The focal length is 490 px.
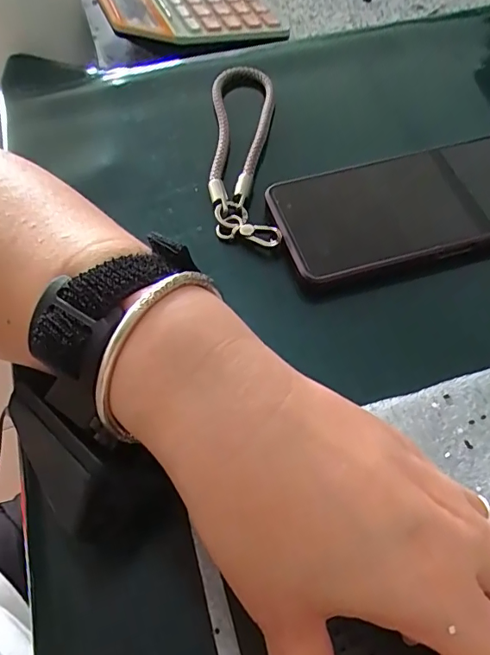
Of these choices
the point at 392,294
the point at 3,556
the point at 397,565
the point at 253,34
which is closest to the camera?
the point at 397,565

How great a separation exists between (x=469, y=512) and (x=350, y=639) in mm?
69

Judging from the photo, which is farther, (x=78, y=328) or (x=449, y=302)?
(x=449, y=302)

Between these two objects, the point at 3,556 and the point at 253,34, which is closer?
the point at 3,556

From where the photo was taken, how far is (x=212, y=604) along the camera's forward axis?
0.188m

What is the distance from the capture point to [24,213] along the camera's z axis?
0.627ft

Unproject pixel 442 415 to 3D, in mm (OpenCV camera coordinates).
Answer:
(93, 41, 227)

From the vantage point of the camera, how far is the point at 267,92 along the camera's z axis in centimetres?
35.7

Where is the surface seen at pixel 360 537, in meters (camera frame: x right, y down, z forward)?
(0.031, 0.056, 0.131)

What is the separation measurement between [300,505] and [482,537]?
6.4 centimetres

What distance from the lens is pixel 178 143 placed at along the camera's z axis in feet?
1.088

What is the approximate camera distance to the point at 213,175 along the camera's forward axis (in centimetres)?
30.7

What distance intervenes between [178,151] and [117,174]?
0.045 meters

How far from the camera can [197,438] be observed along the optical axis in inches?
5.47

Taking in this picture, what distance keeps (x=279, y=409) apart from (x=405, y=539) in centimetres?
5.0

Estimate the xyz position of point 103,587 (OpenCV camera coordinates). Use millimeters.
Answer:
(-61, 112, 210)

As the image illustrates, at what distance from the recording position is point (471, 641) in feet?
0.437

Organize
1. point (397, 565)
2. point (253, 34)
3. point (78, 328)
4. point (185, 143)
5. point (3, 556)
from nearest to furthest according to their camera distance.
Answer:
point (397, 565), point (78, 328), point (185, 143), point (3, 556), point (253, 34)

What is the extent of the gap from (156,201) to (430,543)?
0.245 metres

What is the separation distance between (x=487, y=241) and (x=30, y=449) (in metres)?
0.261

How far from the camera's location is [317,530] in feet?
0.430

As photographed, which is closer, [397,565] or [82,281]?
[397,565]

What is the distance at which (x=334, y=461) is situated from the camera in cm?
14.0
